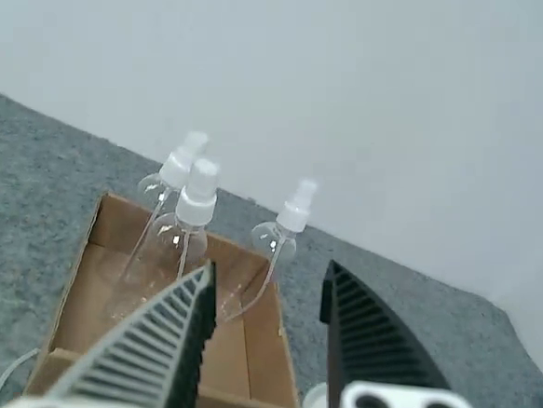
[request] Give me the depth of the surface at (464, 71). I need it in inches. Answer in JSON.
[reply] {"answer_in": 23.0}
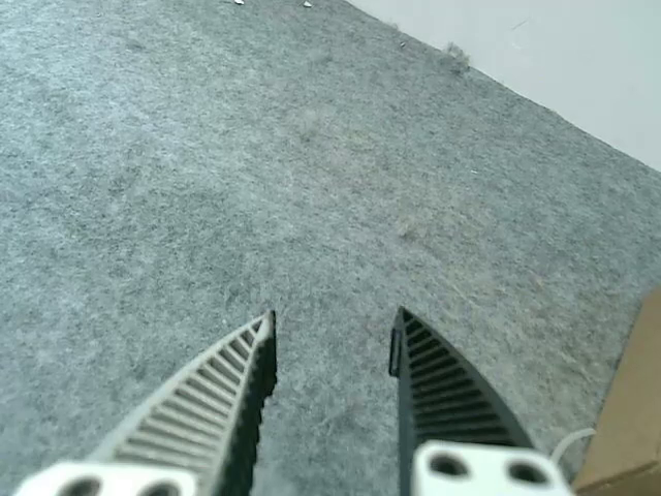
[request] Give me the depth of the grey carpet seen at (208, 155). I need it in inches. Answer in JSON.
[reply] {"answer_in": 10.3}
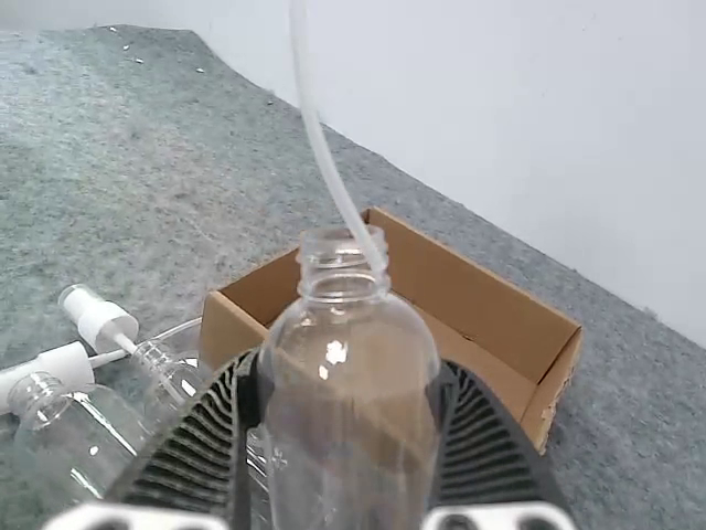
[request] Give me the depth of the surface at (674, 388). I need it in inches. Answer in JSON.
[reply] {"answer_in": 14.3}
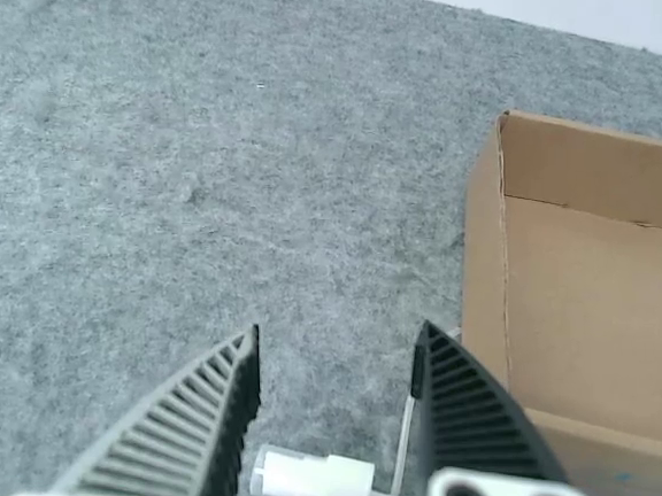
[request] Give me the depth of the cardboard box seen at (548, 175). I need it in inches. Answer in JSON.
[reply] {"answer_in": 12.7}
